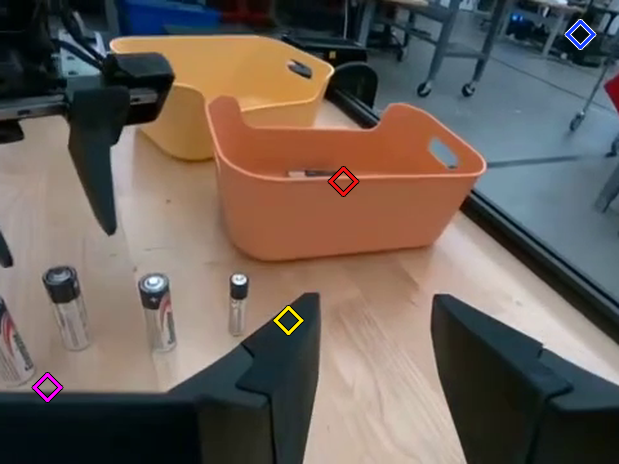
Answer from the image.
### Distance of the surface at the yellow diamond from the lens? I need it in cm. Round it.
Approximately 9 cm.

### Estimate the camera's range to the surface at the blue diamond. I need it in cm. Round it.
Estimated at 487 cm.

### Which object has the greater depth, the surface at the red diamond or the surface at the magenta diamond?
The surface at the red diamond is further away.

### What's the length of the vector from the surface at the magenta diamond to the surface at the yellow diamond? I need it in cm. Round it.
19 cm

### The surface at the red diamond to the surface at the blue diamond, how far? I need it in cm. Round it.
Close to 615 cm.

